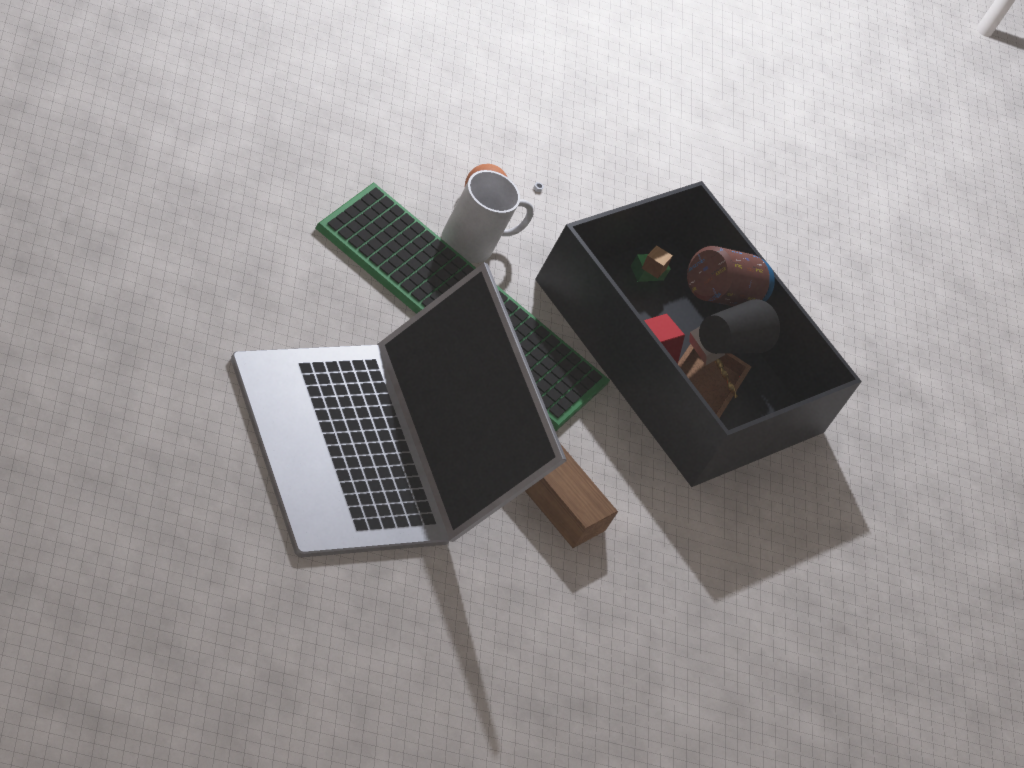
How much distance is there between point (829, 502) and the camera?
3.684 meters

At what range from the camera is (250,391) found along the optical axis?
11.226 feet

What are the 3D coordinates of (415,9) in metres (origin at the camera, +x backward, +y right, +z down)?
(-4.004, -0.144, -0.560)

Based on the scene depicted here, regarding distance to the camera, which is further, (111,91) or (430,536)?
(111,91)

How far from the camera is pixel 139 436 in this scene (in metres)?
3.330

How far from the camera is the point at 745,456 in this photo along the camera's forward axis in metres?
3.640

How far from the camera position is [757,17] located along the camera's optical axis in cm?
428.6

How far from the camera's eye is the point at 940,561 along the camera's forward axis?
12.110ft

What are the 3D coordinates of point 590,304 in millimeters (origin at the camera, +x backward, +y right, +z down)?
(-3667, 108, -109)

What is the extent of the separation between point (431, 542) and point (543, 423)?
8.22 inches

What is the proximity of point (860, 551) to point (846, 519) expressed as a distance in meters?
0.053

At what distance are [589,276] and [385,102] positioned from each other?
43.8cm

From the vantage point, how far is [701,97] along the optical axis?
13.501 feet

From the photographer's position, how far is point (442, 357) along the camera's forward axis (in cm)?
347.4

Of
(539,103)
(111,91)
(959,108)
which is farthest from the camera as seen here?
(959,108)

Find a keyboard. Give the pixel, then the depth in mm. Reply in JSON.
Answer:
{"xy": [437, 269], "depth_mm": 3666}

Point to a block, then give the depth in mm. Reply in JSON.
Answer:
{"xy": [572, 502], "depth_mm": 3455}

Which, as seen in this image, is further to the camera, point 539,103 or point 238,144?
point 539,103

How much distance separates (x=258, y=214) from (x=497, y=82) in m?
0.514
